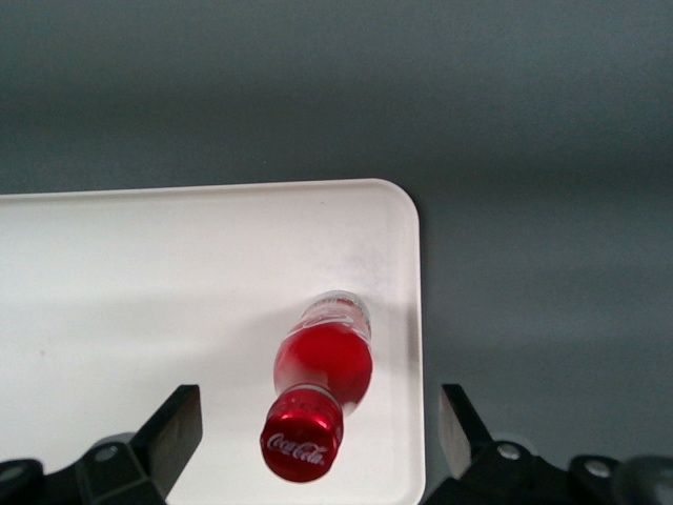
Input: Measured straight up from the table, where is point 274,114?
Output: It's 0.0 cm up.
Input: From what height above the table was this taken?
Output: It's 31.5 cm up.
